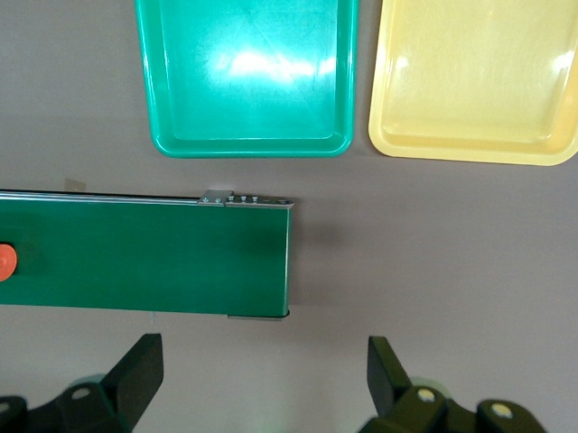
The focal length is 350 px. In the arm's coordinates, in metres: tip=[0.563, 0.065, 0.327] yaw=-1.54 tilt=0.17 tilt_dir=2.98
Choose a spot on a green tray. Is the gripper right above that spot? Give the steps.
Green tray: at (246, 76)
Going straight down, the gripper lands at: (286, 205)
Offset right in the picture ≈ -0.050 m
Offset up in the picture ≈ 0.152 m
Picture right, in the arm's axes = (cos(yaw), sin(yaw)) = (cos(-1.54), sin(-1.54)) = (0.031, -1.000)
Picture up, in the arm's axes = (-sin(yaw), cos(yaw)) = (1.000, 0.031)
Move = offset right · picture right + offset up · picture up = -0.050 · (0.031, -1.000) + 0.152 · (1.000, 0.031) = (0.150, 0.055) m
New position = tip + move = (0.563, 0.065) + (0.150, 0.055) = (0.713, 0.120) m
Length of the move = √(0.150² + 0.055²) = 0.160 m
Lined up (within 0.02 m)? 0.160 ≥ 0.02, so no
